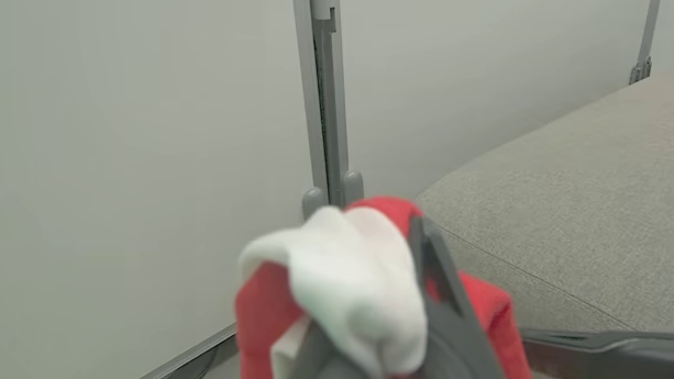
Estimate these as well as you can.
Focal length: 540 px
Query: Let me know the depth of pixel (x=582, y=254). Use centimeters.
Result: Approximately 45.9 centimeters
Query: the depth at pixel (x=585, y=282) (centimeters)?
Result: Approximately 43.9 centimeters
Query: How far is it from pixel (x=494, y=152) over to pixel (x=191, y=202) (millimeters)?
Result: Approximately 397 millimeters
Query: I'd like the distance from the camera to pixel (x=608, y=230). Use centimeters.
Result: Approximately 47.3 centimeters
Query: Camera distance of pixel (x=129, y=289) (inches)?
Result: Approximately 27.8 inches
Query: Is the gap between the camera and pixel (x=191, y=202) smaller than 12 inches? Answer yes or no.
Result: No
